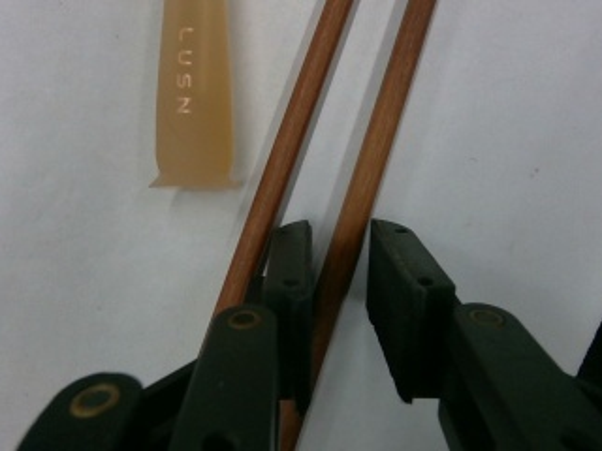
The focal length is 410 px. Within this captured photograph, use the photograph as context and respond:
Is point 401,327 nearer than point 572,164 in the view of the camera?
Yes

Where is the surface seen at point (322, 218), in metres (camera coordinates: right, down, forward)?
(0.006, -0.002, 0.110)

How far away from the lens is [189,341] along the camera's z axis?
0.368ft

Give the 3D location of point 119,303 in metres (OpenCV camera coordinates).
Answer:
(-0.049, 0.021, 0.111)

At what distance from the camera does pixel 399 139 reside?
10.8cm

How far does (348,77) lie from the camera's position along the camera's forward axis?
0.351 feet

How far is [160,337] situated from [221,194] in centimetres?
4.3

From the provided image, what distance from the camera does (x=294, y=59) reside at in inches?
4.19

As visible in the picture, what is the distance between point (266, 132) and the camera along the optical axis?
0.108 meters

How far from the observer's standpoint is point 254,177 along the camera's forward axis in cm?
10.9

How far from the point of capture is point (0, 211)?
109 mm

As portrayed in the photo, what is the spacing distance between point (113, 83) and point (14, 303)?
65 mm

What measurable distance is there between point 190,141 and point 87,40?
43 mm

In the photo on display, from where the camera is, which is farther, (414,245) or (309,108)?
(309,108)

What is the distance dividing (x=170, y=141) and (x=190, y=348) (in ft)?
0.184

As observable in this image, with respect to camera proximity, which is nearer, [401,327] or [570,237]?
[401,327]

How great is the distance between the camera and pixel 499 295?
0.111 metres
